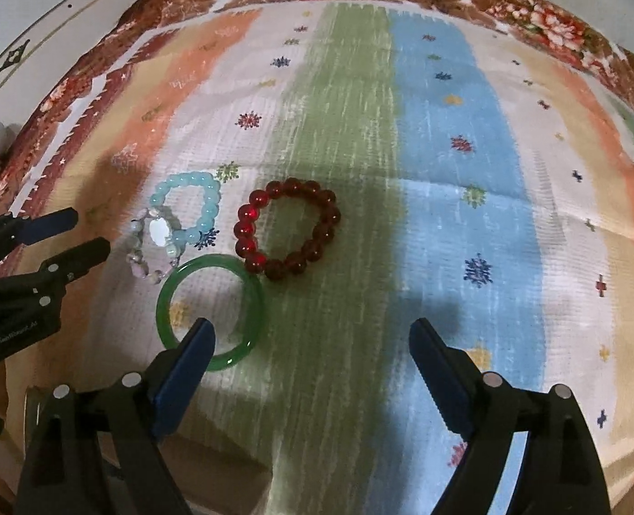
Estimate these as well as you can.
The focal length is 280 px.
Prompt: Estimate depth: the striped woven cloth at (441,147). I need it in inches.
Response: The striped woven cloth at (441,147) appears at a camera distance of 8.0 inches.

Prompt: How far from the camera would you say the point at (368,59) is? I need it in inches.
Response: The distance between the lens and the point at (368,59) is 10.2 inches.

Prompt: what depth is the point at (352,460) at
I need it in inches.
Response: The distance from the camera to the point at (352,460) is 5.0 inches.

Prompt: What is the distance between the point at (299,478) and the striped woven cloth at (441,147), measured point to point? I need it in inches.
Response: The straight-line distance between the point at (299,478) and the striped woven cloth at (441,147) is 10.2 inches.

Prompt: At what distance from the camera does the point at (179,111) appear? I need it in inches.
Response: The estimated depth of the point at (179,111) from the camera is 9.6 inches.

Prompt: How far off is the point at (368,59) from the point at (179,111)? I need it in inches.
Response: distance from the point at (179,111) to the point at (368,59) is roughly 8.7 inches

